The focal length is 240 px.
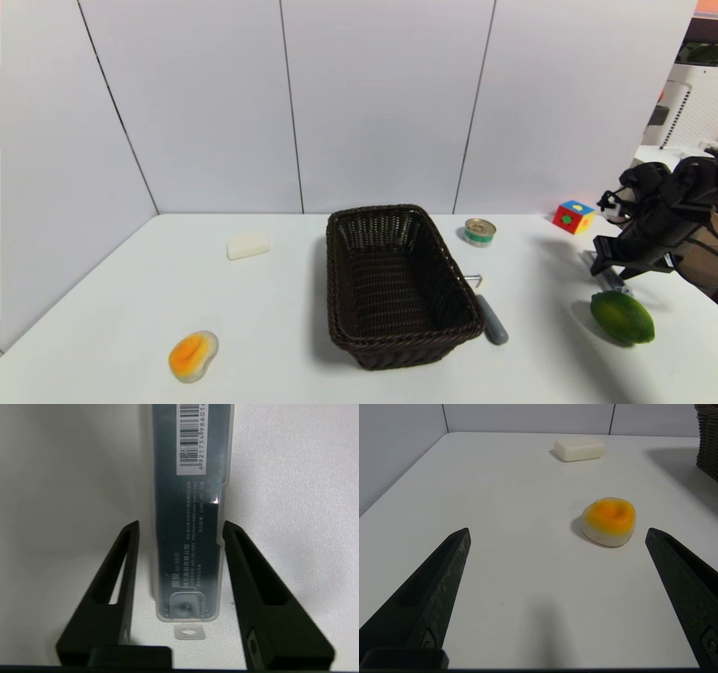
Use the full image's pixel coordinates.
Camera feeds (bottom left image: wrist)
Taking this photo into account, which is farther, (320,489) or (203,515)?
(320,489)

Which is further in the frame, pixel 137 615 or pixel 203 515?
pixel 137 615

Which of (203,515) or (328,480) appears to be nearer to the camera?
(203,515)

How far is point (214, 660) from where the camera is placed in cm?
17.9

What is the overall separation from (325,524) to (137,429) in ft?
0.393

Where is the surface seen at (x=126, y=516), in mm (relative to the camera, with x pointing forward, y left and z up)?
(137, 31, 13)

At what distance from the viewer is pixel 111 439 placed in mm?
123

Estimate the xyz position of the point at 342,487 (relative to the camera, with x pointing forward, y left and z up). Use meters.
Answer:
(0.143, -0.091, 0.028)

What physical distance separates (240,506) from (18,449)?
0.405 ft

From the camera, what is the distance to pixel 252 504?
14.2 cm

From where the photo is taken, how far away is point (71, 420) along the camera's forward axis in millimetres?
118

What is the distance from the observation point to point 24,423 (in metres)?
0.117

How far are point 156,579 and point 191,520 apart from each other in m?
0.038

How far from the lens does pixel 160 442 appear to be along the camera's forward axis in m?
0.107

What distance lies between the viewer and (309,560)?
0.515 ft

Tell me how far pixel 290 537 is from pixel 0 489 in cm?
16.8

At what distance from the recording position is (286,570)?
0.158 meters
